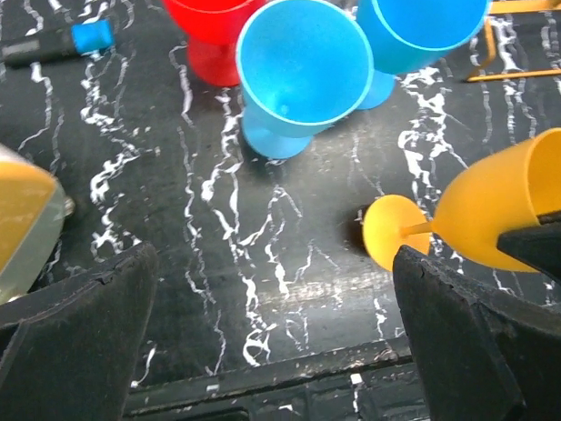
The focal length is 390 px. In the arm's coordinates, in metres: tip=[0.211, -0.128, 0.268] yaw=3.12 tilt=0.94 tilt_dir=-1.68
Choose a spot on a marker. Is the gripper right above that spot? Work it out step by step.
Marker: at (64, 43)
Spot straight below the gripper: (248, 238)
Gap right in the image ≈ -0.178 m
Gap up in the image ≈ 0.186 m
Image right, in the arm's axes = (cos(yaw), sin(yaw)) = (cos(3.12), sin(3.12)) = (-1.000, 0.022)
Image up, in the arm's axes = (-sin(yaw), cos(yaw)) = (-0.022, -1.000)
Move = gap right · image right + gap up · image up = -0.178 · (-1.000, 0.022) + 0.186 · (-0.022, -1.000) = (0.174, -0.190) m
New position = tip + move = (0.211, -0.128) + (0.174, -0.190) = (0.385, -0.318) m
Distance to move = √(0.174² + (-0.190)²) = 0.258 m
Lined up (within 0.02 m)? 0.258 ≥ 0.02, so no
